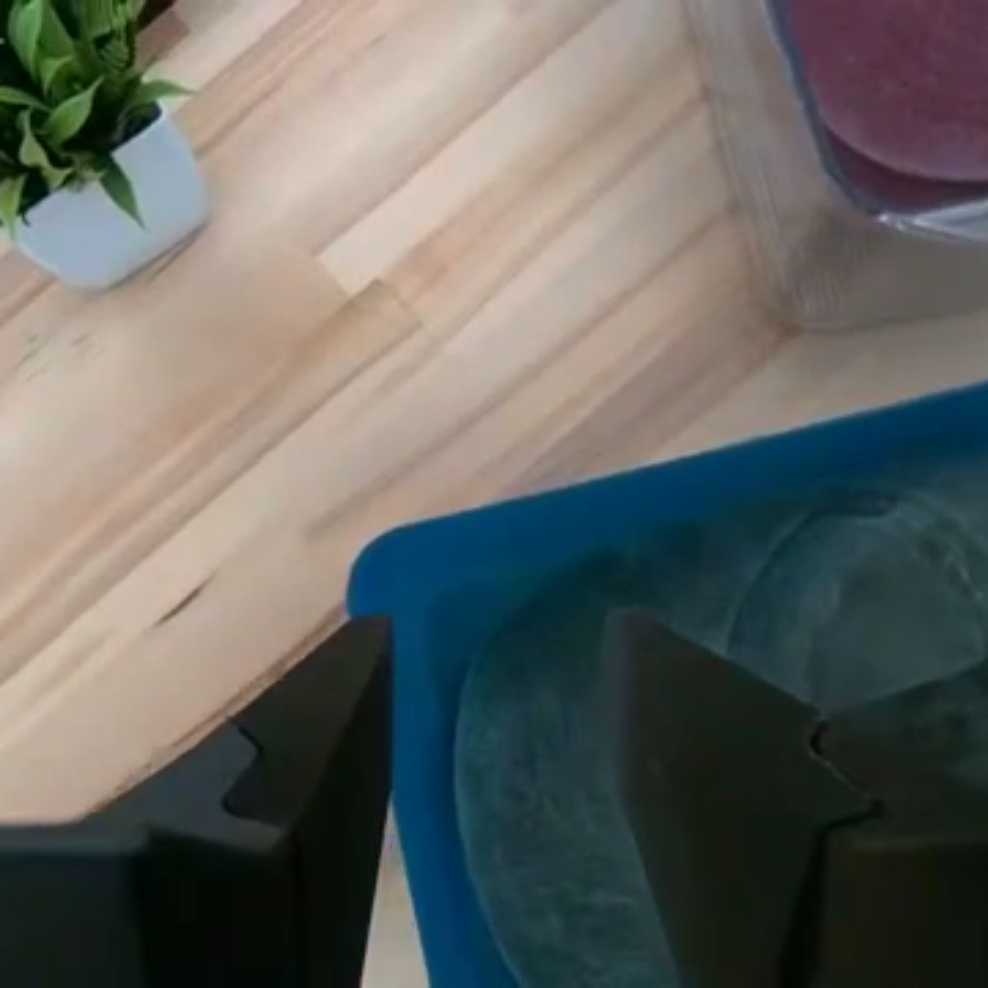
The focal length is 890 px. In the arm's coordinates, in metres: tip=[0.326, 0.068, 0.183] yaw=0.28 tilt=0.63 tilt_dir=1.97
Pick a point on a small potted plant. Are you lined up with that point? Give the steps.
Small potted plant: pixel (15, 100)
Spot straight below the gripper: (506, 713)
Gap right in the image ≈ -0.125 m
Gap up in the image ≈ 0.156 m
Image right, in the arm's axes = (cos(yaw), sin(yaw)) = (cos(0.28), sin(0.28)) = (0.961, 0.276)
Image up, in the arm's axes = (-sin(yaw), cos(yaw)) = (-0.276, 0.961)
Move = gap right × image right + gap up × image up = -0.125 × (0.961, 0.276) + 0.156 × (-0.276, 0.961) = (-0.163, 0.115) m
Goal = tip + move = (0.326, 0.068) + (-0.163, 0.115) = (0.163, 0.183) m
Length of the move = √((-0.163)² + 0.115²) = 0.199 m
Lined up (within 0.02 m)? 0.199 ≥ 0.02, so no
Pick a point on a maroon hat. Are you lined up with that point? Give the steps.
Maroon hat: pixel (978, 91)
Spot straight below the gripper: (506, 713)
Gap right in the image ≈ 0.125 m
Gap up in the image ≈ 0.150 m
Image right, in the arm's axes = (cos(yaw), sin(yaw)) = (cos(0.28), sin(0.28)) = (0.961, 0.276)
Image up, in the arm's axes = (-sin(yaw), cos(yaw)) = (-0.276, 0.961)
Move = gap right × image right + gap up × image up = 0.125 × (0.961, 0.276) + 0.150 × (-0.276, 0.961) = (0.079, 0.179) m
Goal = tip + move = (0.326, 0.068) + (0.079, 0.179) = (0.405, 0.247) m
Length of the move = √(0.079² + 0.179²) = 0.196 m
Lined up (within 0.02 m)? 0.196 ≥ 0.02, so no
